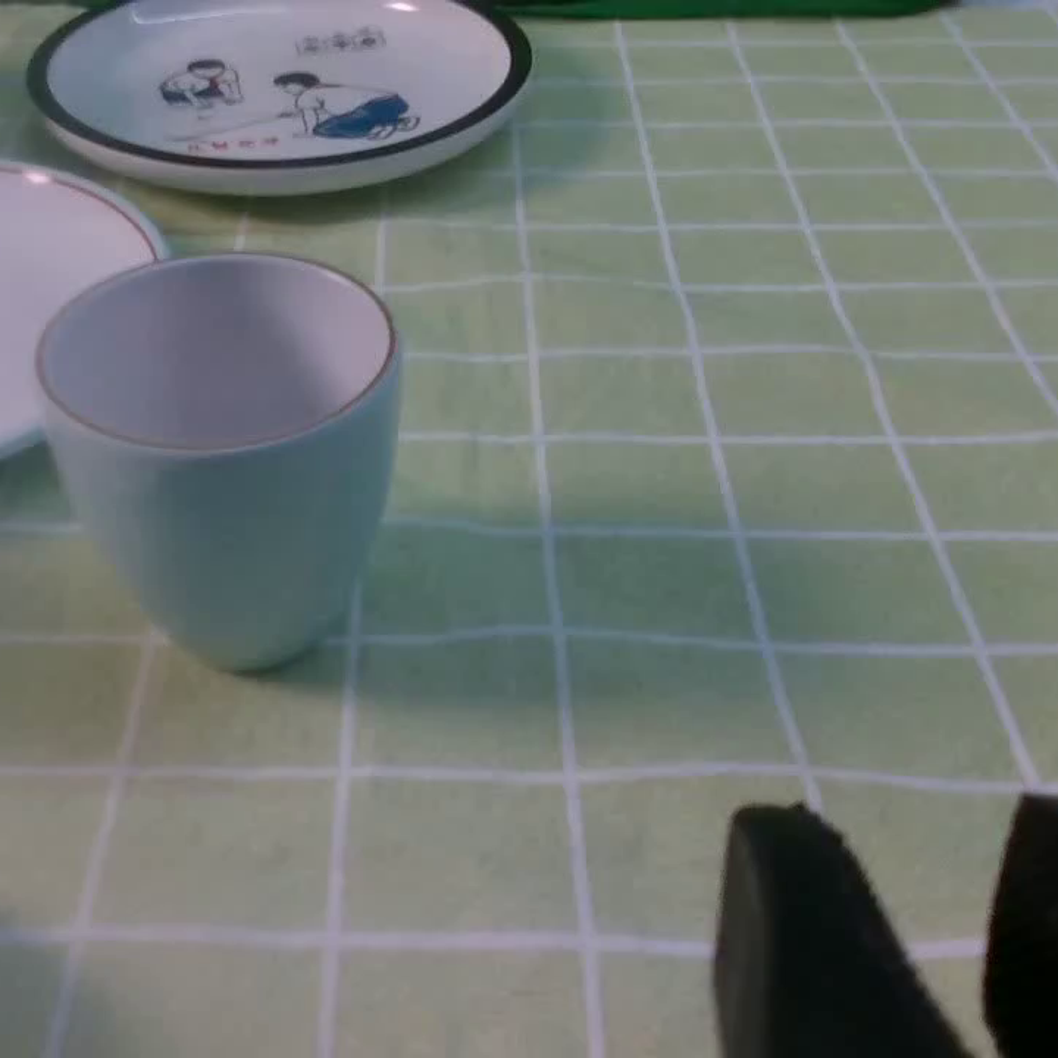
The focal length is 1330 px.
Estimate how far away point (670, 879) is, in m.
0.265
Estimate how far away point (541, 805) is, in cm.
27.8
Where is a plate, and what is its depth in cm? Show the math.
Location: (284, 97)
Edge pixels: (33, 97), (519, 97)
Size in pixels = 519 - 33 = 486 px
Actual size ≈ 17.8 cm
Distance from the camera = focal length × actual size / size in pixels = 1330 × 17.8 / 486 = 48.7 cm
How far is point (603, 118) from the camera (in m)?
0.524
